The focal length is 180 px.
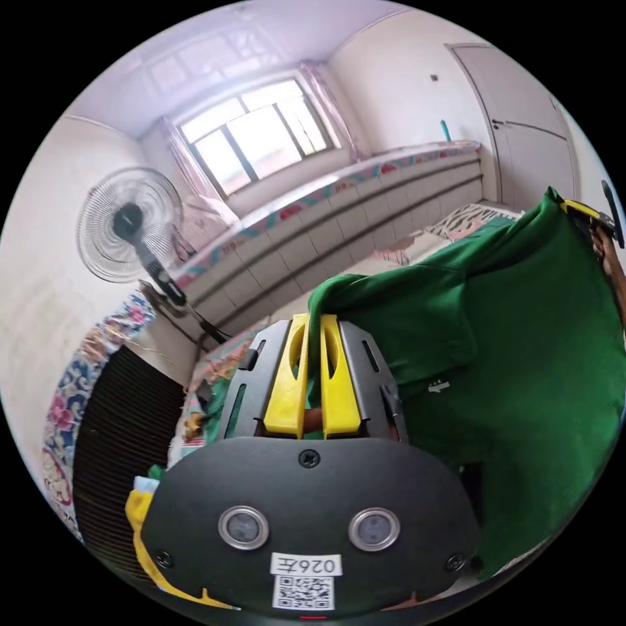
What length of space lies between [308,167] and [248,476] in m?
3.658

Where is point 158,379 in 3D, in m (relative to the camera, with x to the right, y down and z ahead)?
(-0.880, 0.334, 0.766)

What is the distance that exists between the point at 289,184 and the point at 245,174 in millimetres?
775

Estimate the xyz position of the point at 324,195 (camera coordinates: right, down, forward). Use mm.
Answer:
(55, -853, 1106)

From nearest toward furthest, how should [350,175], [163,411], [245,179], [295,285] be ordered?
[163,411], [350,175], [295,285], [245,179]

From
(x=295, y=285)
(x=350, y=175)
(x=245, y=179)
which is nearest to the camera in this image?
(x=350, y=175)

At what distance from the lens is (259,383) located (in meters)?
0.076

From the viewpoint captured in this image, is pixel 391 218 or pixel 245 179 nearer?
pixel 391 218

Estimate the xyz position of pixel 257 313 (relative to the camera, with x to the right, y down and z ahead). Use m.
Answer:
(-0.493, -0.050, 1.499)

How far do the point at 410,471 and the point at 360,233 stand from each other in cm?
158.6

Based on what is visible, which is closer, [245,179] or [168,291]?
[168,291]

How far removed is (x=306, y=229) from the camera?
1.224 m

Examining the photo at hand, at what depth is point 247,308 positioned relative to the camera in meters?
1.444

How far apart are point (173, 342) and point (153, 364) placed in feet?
1.125

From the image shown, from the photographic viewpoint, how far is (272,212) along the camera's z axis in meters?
1.073

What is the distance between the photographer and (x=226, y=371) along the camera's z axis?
80.0 cm

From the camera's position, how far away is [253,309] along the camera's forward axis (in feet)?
4.814

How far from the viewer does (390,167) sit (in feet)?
3.613

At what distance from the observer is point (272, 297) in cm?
146.7

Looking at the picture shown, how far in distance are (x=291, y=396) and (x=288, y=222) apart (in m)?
1.295

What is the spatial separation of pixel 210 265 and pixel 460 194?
8.824ft

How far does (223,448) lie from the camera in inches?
1.84
